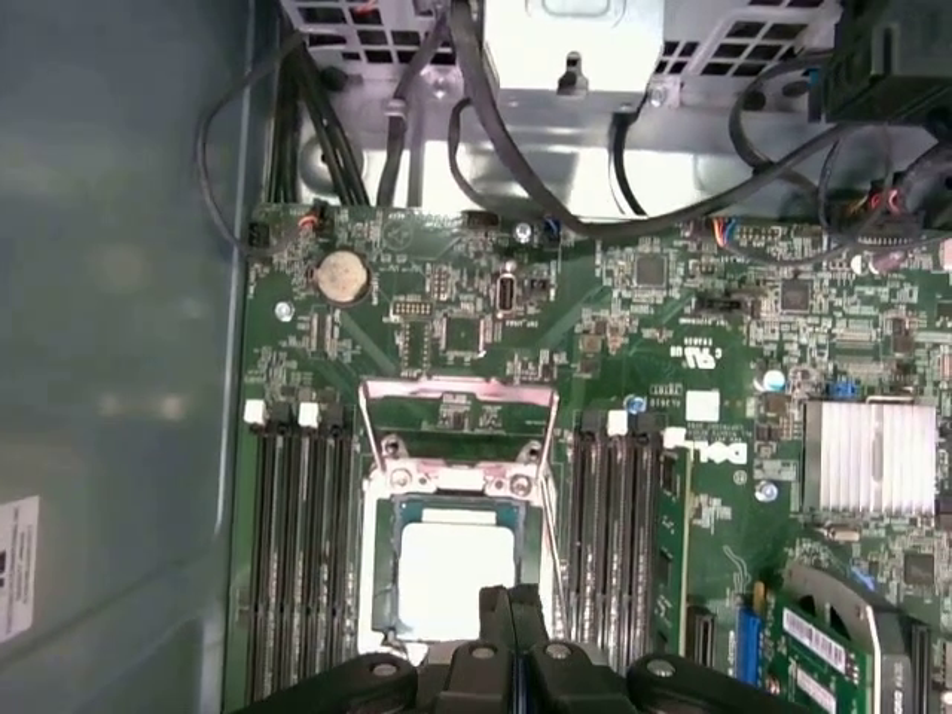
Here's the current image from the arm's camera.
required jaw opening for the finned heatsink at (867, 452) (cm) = 5
